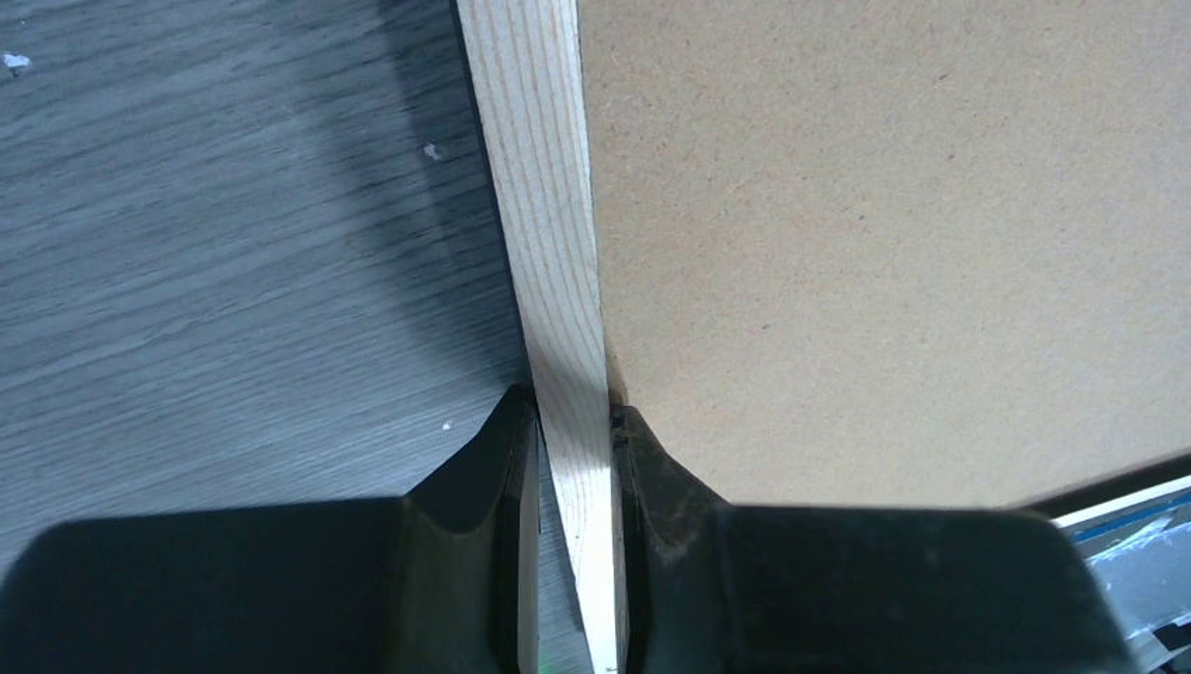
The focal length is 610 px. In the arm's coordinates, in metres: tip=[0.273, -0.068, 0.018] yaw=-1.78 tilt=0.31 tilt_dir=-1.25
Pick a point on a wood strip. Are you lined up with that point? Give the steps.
Wood strip: pixel (518, 34)
Spot straight below the gripper: (582, 412)
Gap right in the picture ≈ -0.009 m
Gap up in the picture ≈ 0.085 m
Picture right, in the arm's axes = (cos(yaw), sin(yaw)) = (cos(-1.78), sin(-1.78)) = (-0.208, -0.978)
Picture up, in the arm's axes = (-sin(yaw), cos(yaw)) = (0.978, -0.208)
Move = gap right · picture right + gap up · picture up = -0.009 · (-0.208, -0.978) + 0.085 · (0.978, -0.208) = (0.085, -0.009) m
New position = tip + move = (0.273, -0.068) + (0.085, -0.009) = (0.358, -0.077) m
Distance to move = √(0.085² + (-0.009)²) = 0.085 m
Lined up (within 0.02 m)? 0.085 ≥ 0.02, so no
